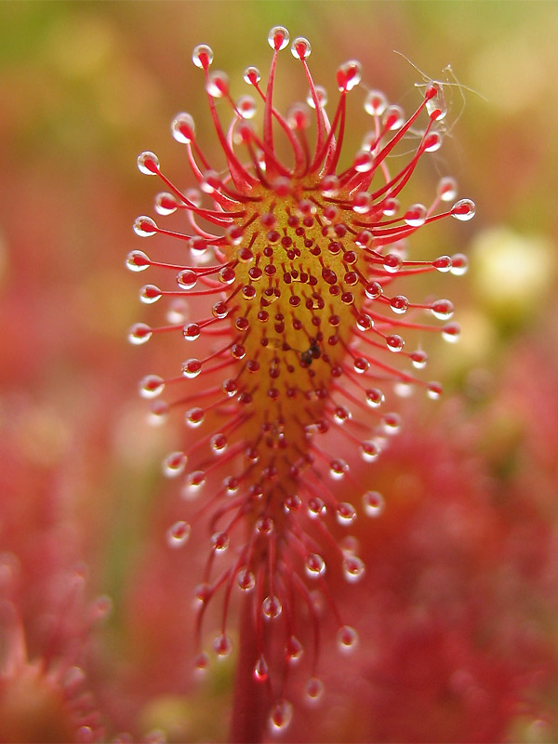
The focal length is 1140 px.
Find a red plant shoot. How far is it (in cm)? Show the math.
Pixel: (289, 344)
Opposite edges: (272, 729), (306, 43)
Span in the image = sqrt((306 - 272)^2 + (729 - 43)^2) = 687 px
True span: about 2.4 cm
Distance from the camera = focal length * true span / span in the image = 1140 * 2.4 / 687 = 4.0 cm
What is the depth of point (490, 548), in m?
0.052
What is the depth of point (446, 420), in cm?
5.4
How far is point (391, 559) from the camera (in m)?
0.051
